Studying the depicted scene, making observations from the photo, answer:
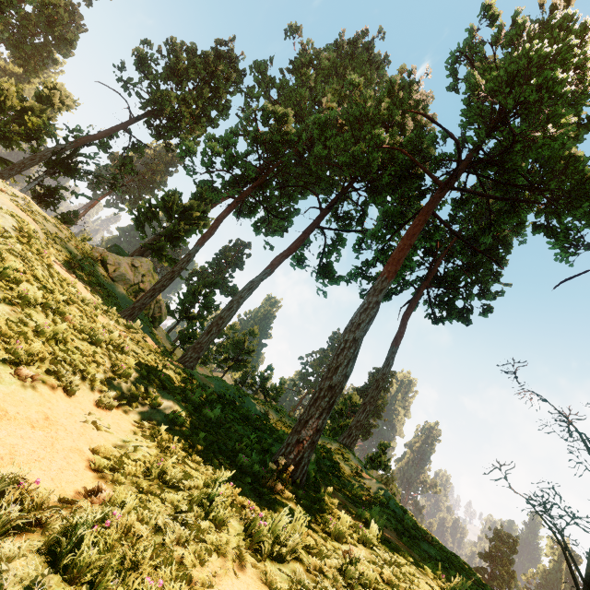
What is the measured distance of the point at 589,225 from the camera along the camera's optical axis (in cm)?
1777

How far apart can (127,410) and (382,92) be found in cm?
2390

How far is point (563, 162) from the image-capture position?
11.6m

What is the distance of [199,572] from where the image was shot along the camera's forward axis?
3.29m

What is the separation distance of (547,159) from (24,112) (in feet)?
151

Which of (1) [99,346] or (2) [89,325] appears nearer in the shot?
(1) [99,346]

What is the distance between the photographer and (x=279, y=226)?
1767 inches

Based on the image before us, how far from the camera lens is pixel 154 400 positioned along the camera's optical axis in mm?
8281

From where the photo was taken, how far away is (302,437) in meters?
8.24

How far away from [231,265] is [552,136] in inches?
2200

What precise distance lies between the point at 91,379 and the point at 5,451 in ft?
11.7

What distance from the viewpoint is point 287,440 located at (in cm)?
841

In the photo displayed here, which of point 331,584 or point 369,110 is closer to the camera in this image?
point 331,584

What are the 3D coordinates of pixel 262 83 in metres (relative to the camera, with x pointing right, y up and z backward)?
(-4.10, 26.54, -37.00)

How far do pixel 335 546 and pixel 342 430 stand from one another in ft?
110

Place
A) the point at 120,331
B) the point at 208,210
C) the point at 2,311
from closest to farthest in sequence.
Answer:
the point at 2,311
the point at 120,331
the point at 208,210

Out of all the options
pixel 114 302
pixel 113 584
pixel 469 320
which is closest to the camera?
pixel 113 584

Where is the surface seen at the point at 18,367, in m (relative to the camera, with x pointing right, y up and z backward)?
(-5.01, -1.31, -5.36)

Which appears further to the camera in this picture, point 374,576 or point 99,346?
point 99,346

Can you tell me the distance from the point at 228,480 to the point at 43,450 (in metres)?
3.22

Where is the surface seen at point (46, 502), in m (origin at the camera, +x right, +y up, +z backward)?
(-2.75, -2.30, -3.27)

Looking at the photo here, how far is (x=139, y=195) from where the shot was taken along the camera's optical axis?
209 feet

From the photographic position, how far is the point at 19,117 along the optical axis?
32.7 meters
